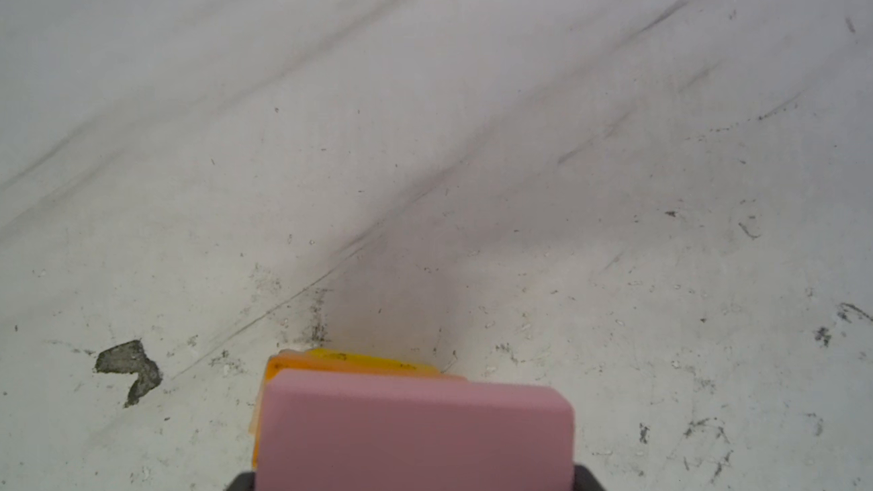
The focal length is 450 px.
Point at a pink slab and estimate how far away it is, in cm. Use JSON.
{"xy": [403, 468], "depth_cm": 8.3}
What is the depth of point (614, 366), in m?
0.210
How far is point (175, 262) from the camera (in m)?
0.221
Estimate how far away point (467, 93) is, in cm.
23.4
